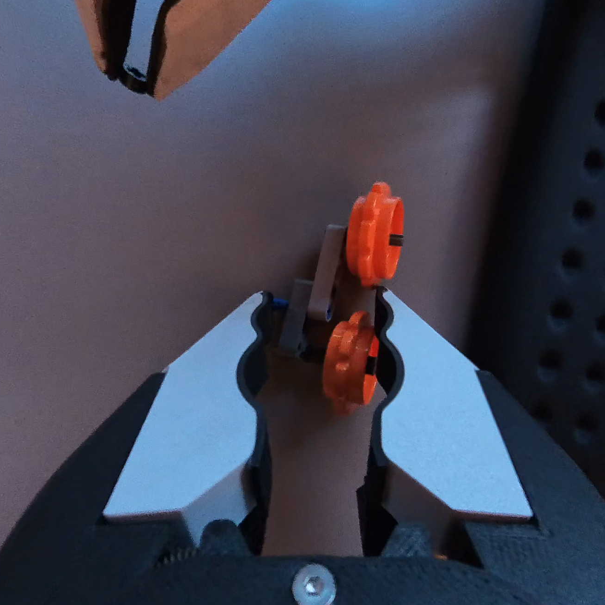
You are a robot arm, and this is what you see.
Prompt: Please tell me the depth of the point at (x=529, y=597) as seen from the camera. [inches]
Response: 1.9 in

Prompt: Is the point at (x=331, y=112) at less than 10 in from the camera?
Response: Yes

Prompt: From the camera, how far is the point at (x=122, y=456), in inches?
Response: 2.9 in

